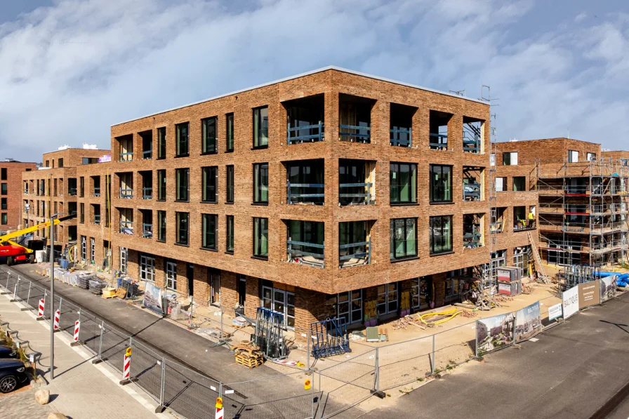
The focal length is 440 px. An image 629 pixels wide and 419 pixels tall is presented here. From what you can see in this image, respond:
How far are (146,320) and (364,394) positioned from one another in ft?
51.5

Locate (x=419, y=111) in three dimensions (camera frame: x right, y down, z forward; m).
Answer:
(6.04, -5.66, 25.42)

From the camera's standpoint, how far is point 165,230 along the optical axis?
33.2 meters

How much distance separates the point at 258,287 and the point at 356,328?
635 cm

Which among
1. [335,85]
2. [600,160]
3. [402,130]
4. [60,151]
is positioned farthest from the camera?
[60,151]

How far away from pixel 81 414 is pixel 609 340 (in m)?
25.5

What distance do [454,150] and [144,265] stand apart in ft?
88.0

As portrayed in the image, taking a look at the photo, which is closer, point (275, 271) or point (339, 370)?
point (339, 370)

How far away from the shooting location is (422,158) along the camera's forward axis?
25.8 m

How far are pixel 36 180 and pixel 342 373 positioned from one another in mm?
56089

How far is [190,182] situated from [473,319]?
67.9 ft

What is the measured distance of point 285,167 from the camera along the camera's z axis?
23.5 meters

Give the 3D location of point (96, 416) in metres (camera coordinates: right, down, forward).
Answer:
(-7.45, 7.08, 15.10)

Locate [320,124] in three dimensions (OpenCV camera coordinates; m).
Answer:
(0.30, -4.30, 22.36)

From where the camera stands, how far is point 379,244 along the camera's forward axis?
23.2 metres

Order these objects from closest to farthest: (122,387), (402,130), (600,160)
(122,387), (402,130), (600,160)

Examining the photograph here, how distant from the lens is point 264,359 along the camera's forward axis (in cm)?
2062

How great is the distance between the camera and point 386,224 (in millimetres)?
23562

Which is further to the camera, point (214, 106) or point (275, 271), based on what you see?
point (214, 106)

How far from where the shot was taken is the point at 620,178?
148 feet

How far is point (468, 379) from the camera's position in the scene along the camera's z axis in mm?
18531

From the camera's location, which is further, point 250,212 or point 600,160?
point 600,160

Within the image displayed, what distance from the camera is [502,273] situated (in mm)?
35312
